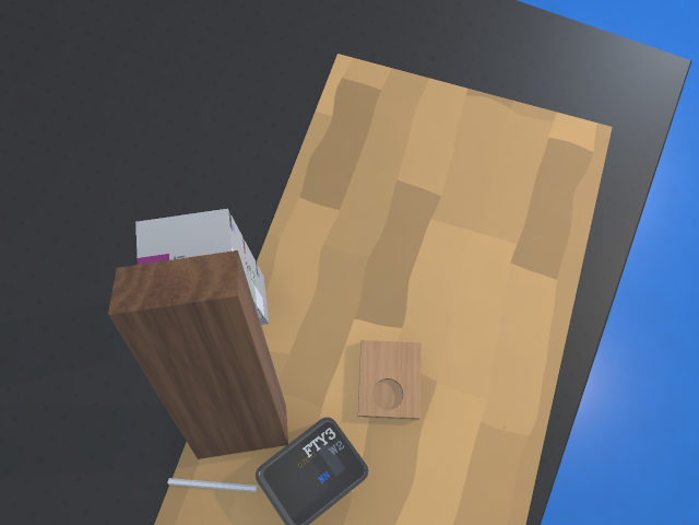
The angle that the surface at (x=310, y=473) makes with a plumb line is 90°.
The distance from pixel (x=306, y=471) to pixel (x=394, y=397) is 96 mm.
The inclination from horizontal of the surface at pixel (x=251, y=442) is 65°.
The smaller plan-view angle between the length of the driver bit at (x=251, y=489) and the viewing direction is 83°.
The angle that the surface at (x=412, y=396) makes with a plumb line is 90°.
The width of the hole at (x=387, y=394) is 26 mm.
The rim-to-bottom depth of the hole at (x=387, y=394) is 6 mm.
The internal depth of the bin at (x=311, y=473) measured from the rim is 23 mm.
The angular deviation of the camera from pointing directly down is 18°.
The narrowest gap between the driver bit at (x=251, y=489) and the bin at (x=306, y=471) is 5 mm.
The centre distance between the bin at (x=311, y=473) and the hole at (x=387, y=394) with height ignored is 88 mm.
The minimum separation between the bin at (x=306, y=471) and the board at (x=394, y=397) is 18 mm.
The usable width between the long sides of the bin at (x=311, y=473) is 53 mm.
